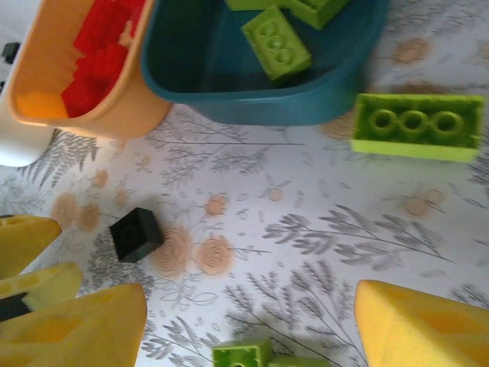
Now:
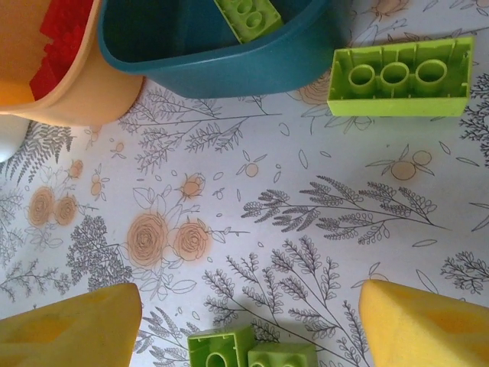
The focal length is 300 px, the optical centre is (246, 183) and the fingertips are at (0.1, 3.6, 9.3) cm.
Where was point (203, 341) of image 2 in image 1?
[226, 352]
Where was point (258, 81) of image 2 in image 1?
[289, 117]
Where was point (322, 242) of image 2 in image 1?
[338, 266]
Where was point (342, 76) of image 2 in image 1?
[365, 118]
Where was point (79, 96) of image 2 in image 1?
[113, 115]
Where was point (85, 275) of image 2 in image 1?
[106, 282]
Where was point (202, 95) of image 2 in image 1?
[231, 122]
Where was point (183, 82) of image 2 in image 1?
[218, 112]
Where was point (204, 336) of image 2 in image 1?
[227, 347]
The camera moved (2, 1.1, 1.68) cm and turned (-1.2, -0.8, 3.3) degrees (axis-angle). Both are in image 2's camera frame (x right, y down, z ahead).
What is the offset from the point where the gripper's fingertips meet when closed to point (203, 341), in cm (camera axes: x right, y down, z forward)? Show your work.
Same point in image 1: (226, 352)
Lens distortion: small
With the camera's turn undone = (226, 352) rotated by (1.2, 0.8, -3.3) degrees = (240, 344)
Disparity in x = 240 - 203 = 37 px
Pixels from centre = 240 - 246 = -6 px
Depth = (focal length * move right - pixels from centre * move ahead) / disparity = (300 * 2 - (-6) * 1.68) / 37 = (600 - (-10.08)) / 37 = 610.08 / 37 = 16.5 cm
Right of the camera = (x - centre x) * depth / focal length = (203 - 246) * 16.5 / 300 = -2.4 cm
Down from the camera = (y - centre y) * depth / focal length = (341 - 183) * 16.5 / 300 = 8.7 cm
From the fingertips = (right, down, depth) - fingertips = (-2.4, 8.7, 16.5) - (0.1, 3.6, 9.3) = (-2.5, 5.1, 7.2) cm
Would closing now pinch that exact spot? no
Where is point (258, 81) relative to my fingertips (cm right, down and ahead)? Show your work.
Same point in image 1: (289, 117)
Lens distortion: small
With the camera's turn undone = (289, 117) rotated by (1.2, 0.8, -3.3) degrees = (289, 108)
Disparity in x = 289 - 258 = 31 px
Pixels from centre = 289 - 246 = 43 px
Depth = (focal length * move right - pixels from centre * move ahead) / disparity = (300 * 2 - 43 * 1.68) / 31 = (600 - 72.24) / 31 = 527.76 / 31 = 17.0 cm
Right of the camera = (x - centre x) * depth / focal length = (258 - 246) * 17.0 / 300 = 0.7 cm
Down from the camera = (y - centre y) * depth / focal length = (81 - 183) * 17.0 / 300 = -5.8 cm
From the fingertips = (right, down, depth) - fingertips = (0.7, -5.8, 17.0) - (0.1, 3.6, 9.3) = (0.6, -9.4, 7.7) cm
Would closing now pinch that exact spot? no
